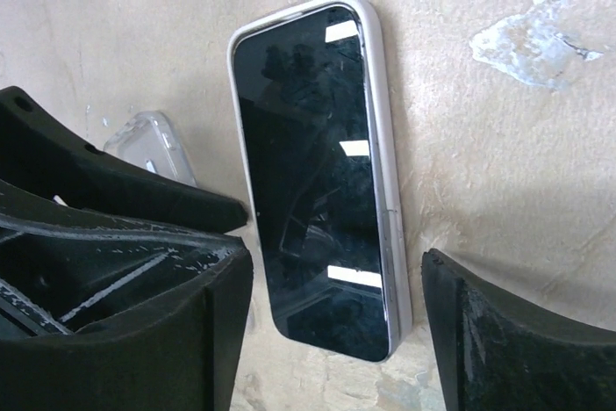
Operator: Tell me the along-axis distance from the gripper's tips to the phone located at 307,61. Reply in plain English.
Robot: Along the gripper's pointing direction, the phone located at 307,61 lies ahead of the fingertips by 5.9 cm.
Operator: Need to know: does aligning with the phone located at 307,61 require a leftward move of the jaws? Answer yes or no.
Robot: yes
